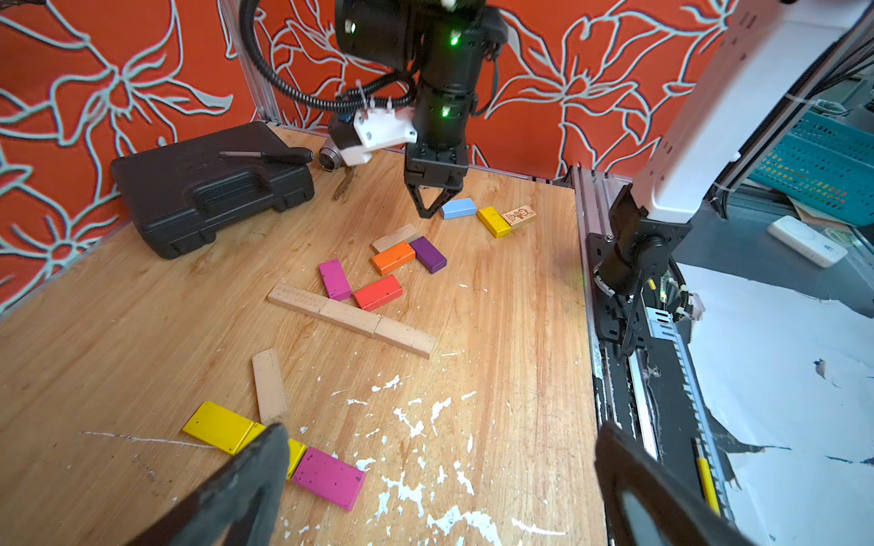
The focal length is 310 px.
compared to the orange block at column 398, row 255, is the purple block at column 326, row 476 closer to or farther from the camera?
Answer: closer
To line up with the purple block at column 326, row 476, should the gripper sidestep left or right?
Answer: left
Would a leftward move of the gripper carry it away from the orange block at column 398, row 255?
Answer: no
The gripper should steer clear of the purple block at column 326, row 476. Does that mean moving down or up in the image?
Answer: up
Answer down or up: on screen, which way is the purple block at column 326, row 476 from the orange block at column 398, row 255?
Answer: down
